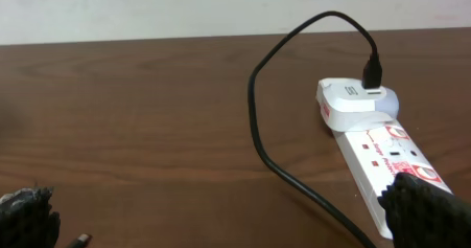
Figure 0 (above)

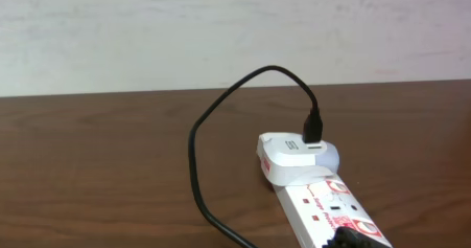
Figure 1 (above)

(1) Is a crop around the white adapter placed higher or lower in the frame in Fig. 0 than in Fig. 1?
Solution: higher
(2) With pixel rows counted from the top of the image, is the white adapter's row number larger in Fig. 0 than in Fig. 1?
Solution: no
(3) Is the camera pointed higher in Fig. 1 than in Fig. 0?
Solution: yes
